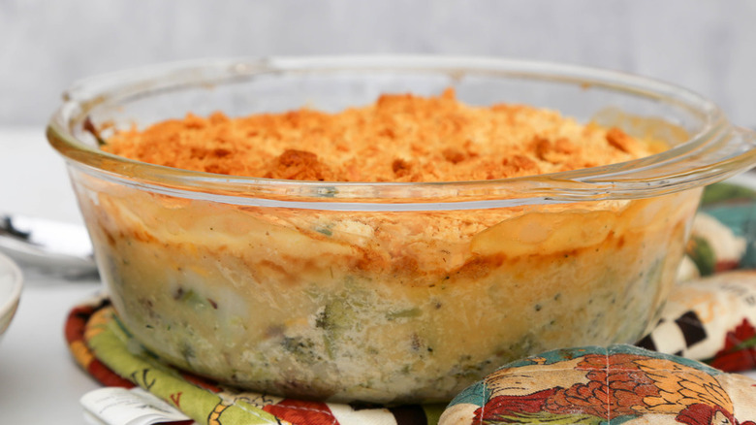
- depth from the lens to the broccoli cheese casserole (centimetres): 35.1
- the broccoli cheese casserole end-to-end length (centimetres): 17.7
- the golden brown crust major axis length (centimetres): 19.7
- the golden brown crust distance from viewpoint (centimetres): 44.0
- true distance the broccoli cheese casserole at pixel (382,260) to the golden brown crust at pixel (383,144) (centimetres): 9.7
